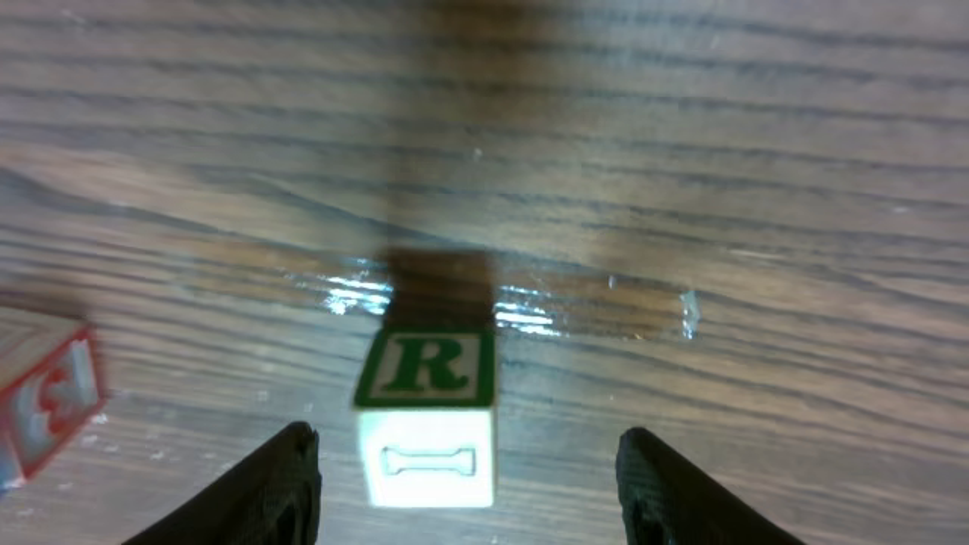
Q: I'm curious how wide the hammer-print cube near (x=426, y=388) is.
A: 0.027 meters
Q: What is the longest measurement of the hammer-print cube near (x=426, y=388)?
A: 0.040 meters
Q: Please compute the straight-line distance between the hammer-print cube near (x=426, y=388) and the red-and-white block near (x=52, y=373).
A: 0.094 meters
